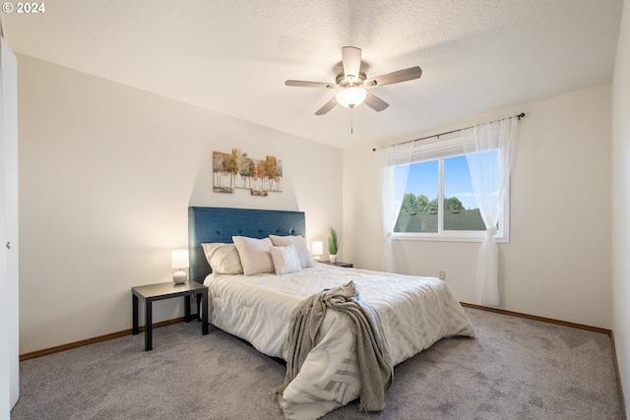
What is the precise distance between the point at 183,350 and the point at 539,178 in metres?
4.12

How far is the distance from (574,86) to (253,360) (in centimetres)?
408

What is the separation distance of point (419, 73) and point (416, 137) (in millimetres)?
2422

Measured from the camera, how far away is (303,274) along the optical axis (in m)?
3.24

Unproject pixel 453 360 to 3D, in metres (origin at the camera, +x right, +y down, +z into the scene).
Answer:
(1.11, 1.21, 2.38)

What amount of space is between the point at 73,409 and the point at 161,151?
7.77 ft

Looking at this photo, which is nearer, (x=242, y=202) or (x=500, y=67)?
(x=500, y=67)

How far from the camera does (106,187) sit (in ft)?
9.45

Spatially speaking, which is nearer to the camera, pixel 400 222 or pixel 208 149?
pixel 208 149

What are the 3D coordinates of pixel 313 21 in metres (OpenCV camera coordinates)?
(-0.01, -1.32, 2.06)

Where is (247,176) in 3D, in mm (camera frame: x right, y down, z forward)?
(-910, -452, 3994)

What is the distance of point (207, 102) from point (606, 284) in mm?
4646

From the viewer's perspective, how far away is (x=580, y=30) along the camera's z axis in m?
2.16

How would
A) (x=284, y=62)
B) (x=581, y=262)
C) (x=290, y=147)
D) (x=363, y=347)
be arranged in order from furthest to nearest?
1. (x=290, y=147)
2. (x=581, y=262)
3. (x=284, y=62)
4. (x=363, y=347)

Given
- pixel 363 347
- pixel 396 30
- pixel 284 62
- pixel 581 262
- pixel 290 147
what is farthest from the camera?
pixel 290 147

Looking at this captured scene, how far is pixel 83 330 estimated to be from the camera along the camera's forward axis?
8.89ft

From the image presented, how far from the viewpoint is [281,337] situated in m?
2.20

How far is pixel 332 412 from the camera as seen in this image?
5.76 ft

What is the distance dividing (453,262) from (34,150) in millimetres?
4717

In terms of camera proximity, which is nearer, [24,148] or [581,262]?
[24,148]

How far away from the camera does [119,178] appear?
2957 millimetres

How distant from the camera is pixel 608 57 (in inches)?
98.8

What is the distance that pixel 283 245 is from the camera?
3734 mm
